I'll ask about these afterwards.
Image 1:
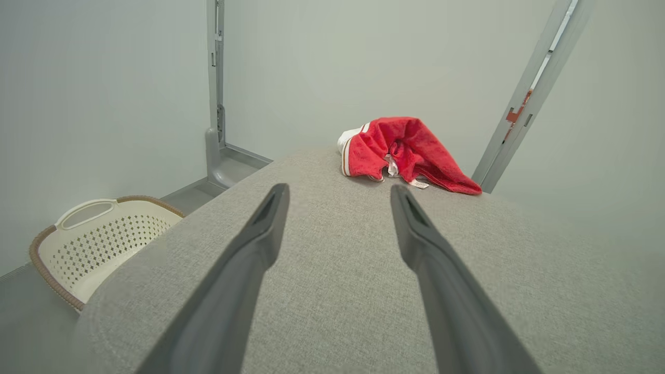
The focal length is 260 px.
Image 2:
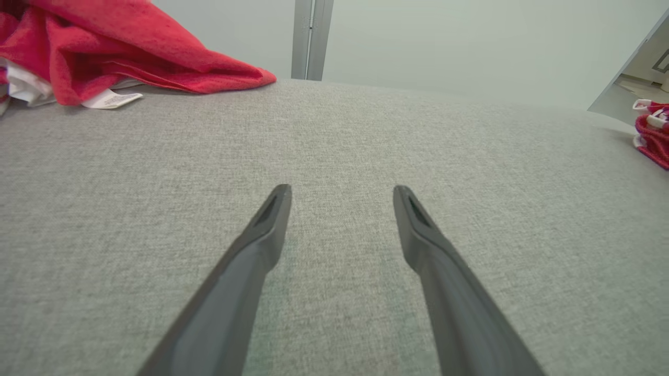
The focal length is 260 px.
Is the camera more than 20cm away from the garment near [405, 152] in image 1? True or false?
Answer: true
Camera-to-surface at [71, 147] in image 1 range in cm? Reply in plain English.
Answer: The depth is 47cm.
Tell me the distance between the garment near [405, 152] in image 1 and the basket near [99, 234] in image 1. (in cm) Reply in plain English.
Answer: 69cm or so.
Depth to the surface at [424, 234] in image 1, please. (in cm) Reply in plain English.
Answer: Somewhere near 8cm.
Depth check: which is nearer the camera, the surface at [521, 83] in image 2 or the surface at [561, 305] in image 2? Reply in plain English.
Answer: The surface at [561, 305] in image 2 is closer to the camera.
